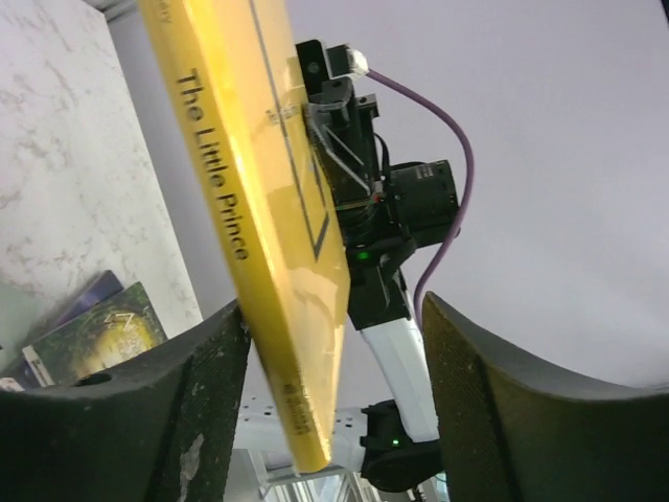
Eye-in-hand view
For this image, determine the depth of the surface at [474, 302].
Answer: 0.749 m
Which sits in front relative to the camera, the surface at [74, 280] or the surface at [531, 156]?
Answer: the surface at [74, 280]
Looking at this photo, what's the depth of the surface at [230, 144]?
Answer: 0.101 m
